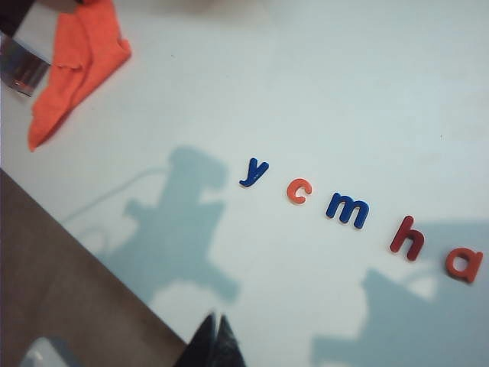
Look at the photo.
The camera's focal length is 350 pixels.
> hmm, the blue letter @ column 338, row 199... left of my hand or right? Answer in a sentence.
To grasp the blue letter @ column 338, row 199, the jaws have to slide right.
> What's the camera's distance to the blue letter @ column 338, row 199? Answer in a sentence.
The distance from the camera to the blue letter @ column 338, row 199 is 313 mm.
